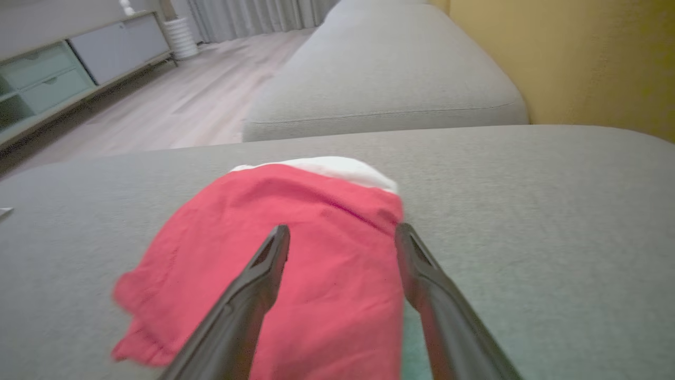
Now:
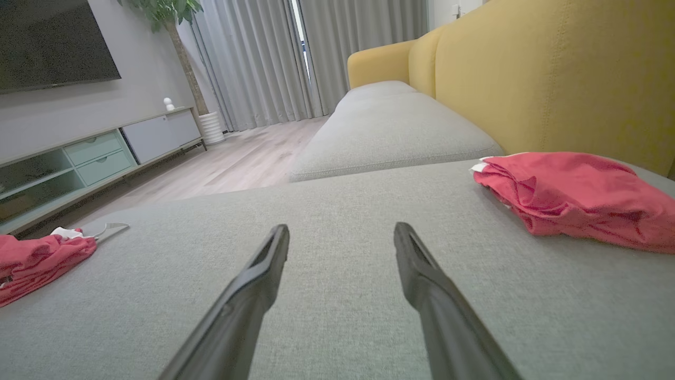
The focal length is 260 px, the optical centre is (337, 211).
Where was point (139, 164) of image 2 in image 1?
[98, 85]
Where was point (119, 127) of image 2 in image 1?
[66, 39]
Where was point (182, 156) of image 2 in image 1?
[150, 73]
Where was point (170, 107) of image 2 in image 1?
[128, 11]
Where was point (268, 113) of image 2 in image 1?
[250, 21]
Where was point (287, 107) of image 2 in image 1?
[272, 13]
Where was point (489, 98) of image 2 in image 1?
[520, 26]
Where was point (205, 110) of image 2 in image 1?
[173, 14]
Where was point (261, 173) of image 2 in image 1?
[236, 101]
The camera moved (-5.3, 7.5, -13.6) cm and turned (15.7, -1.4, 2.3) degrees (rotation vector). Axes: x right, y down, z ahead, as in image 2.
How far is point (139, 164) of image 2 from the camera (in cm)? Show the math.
Same point in image 1: (98, 85)
Lens distortion: too large to triangulate
Depth ≈ 216.4 cm
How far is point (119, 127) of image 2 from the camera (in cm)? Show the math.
Same point in image 1: (66, 39)
Lens distortion: too large to triangulate
Depth ≈ 200.7 cm
